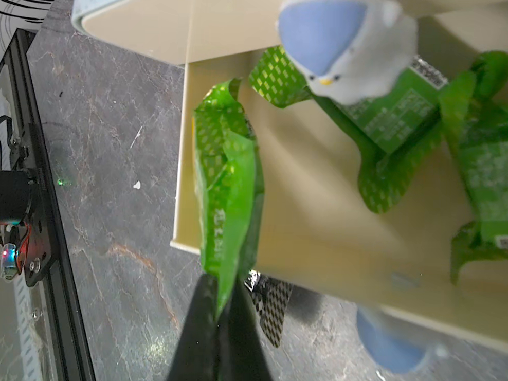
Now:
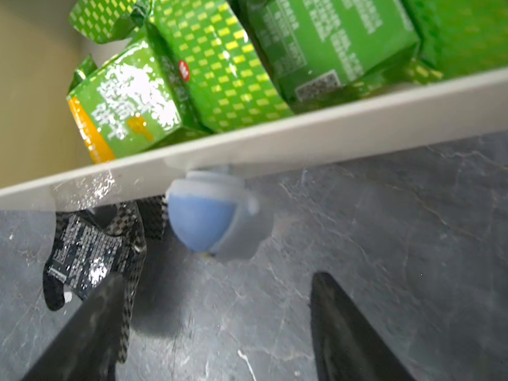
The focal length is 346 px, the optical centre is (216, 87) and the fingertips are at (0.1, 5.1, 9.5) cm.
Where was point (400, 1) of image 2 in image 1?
out of view
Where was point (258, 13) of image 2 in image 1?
[471, 149]
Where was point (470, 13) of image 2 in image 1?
out of view
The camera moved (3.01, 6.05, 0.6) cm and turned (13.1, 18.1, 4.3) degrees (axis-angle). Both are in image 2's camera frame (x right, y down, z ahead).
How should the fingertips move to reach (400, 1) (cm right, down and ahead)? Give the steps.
Same point in image 1: out of view, so can't triangulate
Depth ≈ 10.4 cm
Right of the camera ≈ 5.6 cm
Down from the camera ≈ -2.4 cm
Offset = (right, down, depth) − fingertips = (5.6, -2.4, 10.4) − (0.1, 5.1, 9.5) = (5.5, -7.5, 0.9) cm
Would closing now pinch that exact spot? no
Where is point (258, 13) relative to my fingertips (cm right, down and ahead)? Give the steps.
Same point in image 1: (471, 149)
Lens distortion: small
Without the rotation = (471, 149) rotated by (-13.1, -18.1, -4.3) degrees = (345, 205)
Shift in y = 205 − 13 = 192 px
Pixels from centre = 205 − 87 = 118 px
Depth = (focal length × move down − pixels from centre × move ahead) ÷ shift = (346 × 6.05 − 118 × 0.6) ÷ 192 = (2093.3 − 70.8) ÷ 192 = 2022.5 ÷ 192 = 10.5 cm
Right of the camera = (x − centre x) × depth ÷ focal length = (258 − 216) × 10.5 ÷ 346 = 1.3 cm
Down from the camera = (y − centre y) × depth ÷ focal length = (13 − 87) × 10.5 ÷ 346 = -2.2 cm
Offset = (right, down, depth) − fingertips = (1.3, -2.2, 10.5) − (0.1, 5.1, 9.5) = (1.2, -7.3, 1.0) cm
Would closing now pinch that exact spot? no
